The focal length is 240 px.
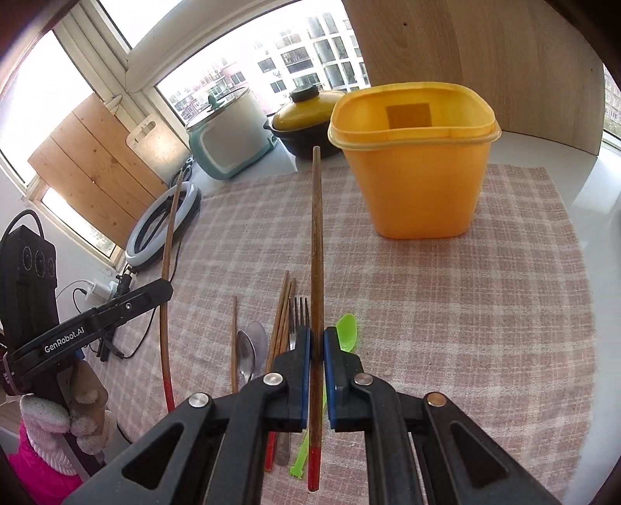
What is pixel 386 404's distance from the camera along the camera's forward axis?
66 mm

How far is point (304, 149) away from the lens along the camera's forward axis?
0.376 meters

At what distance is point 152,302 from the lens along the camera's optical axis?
0.147m

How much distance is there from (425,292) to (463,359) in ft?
0.256

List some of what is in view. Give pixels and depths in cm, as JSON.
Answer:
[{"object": "yellow-lidded pot", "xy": [307, 113], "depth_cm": 32.6}, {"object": "fork", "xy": [301, 311], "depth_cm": 25.4}, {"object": "checked cloth", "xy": [466, 311], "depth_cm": 19.4}, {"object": "yellow bin", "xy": [415, 132], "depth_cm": 13.1}, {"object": "green spoon", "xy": [346, 330], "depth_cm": 22.3}]

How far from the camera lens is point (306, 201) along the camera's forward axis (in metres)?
0.346

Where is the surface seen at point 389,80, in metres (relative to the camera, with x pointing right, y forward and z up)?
(0.136, 0.308, 0.333)

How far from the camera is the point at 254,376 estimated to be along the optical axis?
0.239 m

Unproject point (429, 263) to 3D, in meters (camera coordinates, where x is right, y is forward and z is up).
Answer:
(0.124, 0.232, 0.006)

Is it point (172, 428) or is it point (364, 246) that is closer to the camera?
point (172, 428)

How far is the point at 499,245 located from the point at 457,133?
0.156 m

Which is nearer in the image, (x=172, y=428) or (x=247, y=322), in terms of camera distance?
(x=172, y=428)

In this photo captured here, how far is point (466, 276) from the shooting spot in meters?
0.209

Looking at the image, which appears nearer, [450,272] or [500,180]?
[450,272]

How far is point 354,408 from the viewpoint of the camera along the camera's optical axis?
7.0cm

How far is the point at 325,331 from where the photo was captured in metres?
0.118

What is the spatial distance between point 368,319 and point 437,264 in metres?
0.094

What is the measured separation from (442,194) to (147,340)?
0.468 m
